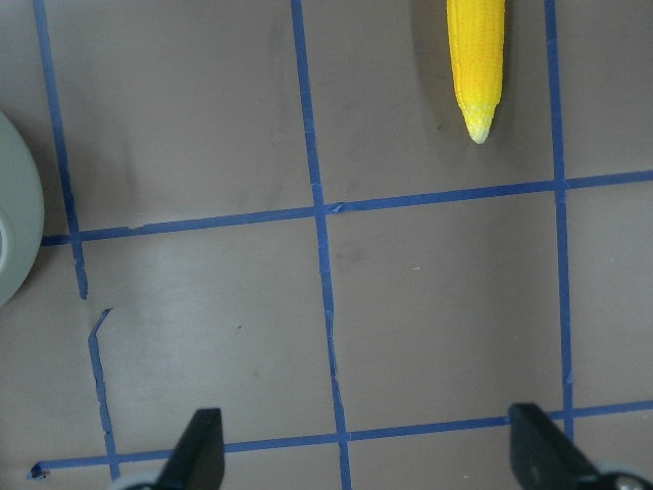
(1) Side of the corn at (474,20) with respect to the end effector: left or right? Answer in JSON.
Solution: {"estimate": "right"}
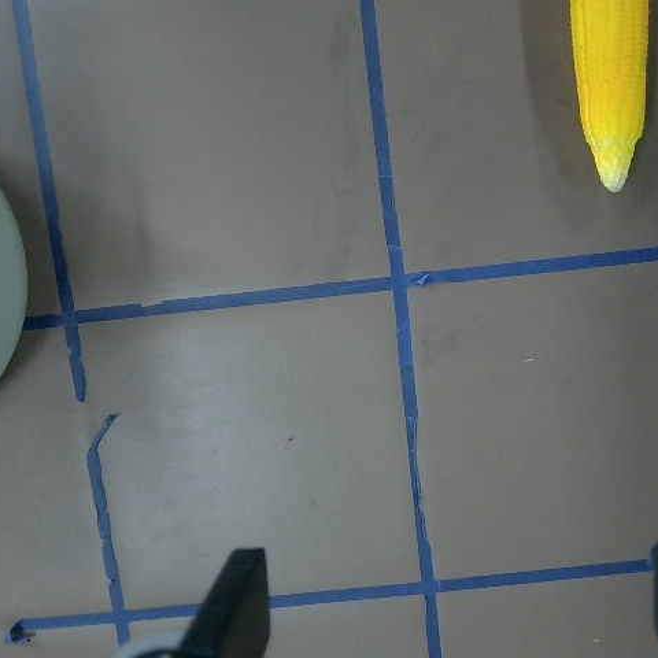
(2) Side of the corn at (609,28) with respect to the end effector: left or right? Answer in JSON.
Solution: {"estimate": "right"}
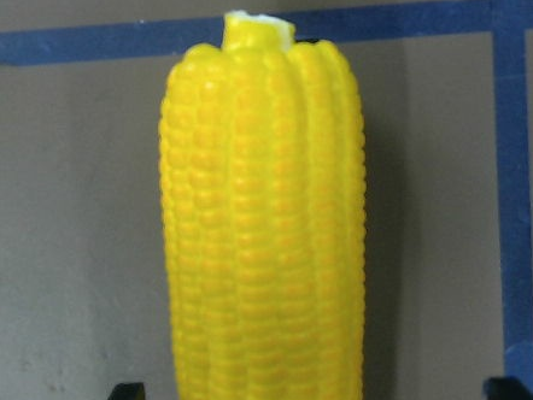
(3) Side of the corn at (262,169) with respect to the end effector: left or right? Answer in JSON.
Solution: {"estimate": "left"}
